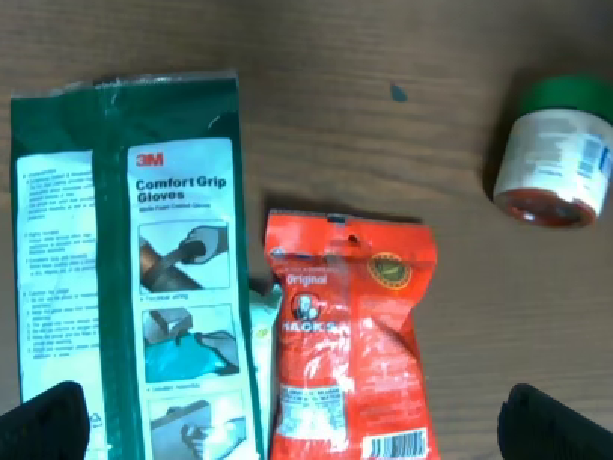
Q: how much left or right till im lined up with the green packet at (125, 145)
(a) 10 cm to the left (b) 10 cm to the right
A: a
Q: Forward gap along the tool axis between gripper tips and the green packet?
(a) 82 cm (b) 33 cm (c) 21 cm (d) 52 cm
A: c
Q: Horizontal alignment with the red snack bag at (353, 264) requires moving which way, left or right?
(a) right (b) left
A: a
Q: What forward distance along the gripper's pointing direction separates the fingertips from the red snack bag?
(a) 39 cm (b) 19 cm (c) 56 cm (d) 28 cm
A: b
